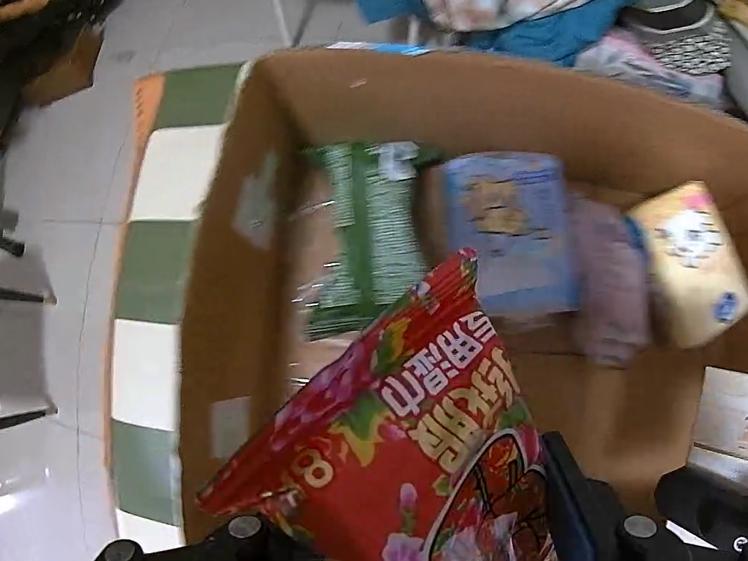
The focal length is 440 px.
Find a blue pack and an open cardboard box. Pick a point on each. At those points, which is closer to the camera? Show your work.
Blue pack: pixel (508, 224), depth ≈ 23.7 cm
Open cardboard box: pixel (220, 282), depth ≈ 18.8 cm
Comparison: 18.8 < 23.7
Closer to the camera: open cardboard box
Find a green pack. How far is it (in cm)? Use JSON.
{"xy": [364, 224], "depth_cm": 22.0}
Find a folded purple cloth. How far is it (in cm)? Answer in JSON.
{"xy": [613, 282], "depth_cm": 23.6}
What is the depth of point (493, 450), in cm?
9.4
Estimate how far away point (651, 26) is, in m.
0.632
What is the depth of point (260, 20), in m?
1.006
